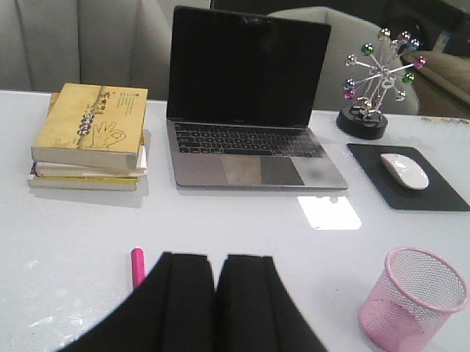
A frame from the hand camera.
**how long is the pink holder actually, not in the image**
around 123 mm

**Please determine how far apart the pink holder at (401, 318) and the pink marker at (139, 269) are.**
299 mm or so.

